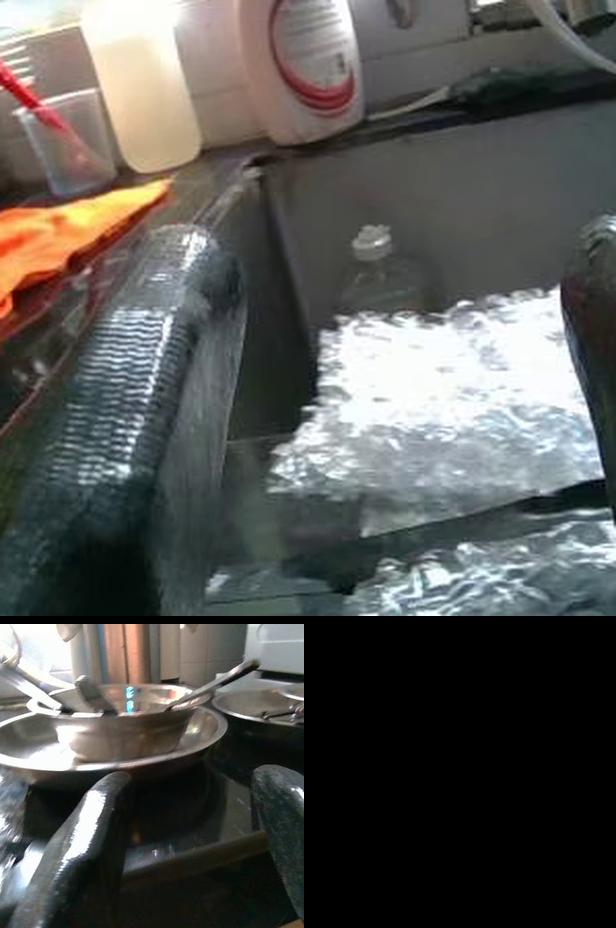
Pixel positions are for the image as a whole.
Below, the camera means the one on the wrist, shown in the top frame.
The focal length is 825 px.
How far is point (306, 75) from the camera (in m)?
0.627
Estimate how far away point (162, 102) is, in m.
0.670
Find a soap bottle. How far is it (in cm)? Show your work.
Location: (303, 42)
Edge pixels: (243, 24), (347, 3)
Apparent size = sqrt((347 - 243)^2 + (24 - 3)^2) = 106 px
True size: about 8.5 cm
Depth = focal length * true size / apparent size = 825 * 8.5 / 106 = 66.2 cm
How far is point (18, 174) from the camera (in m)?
0.729
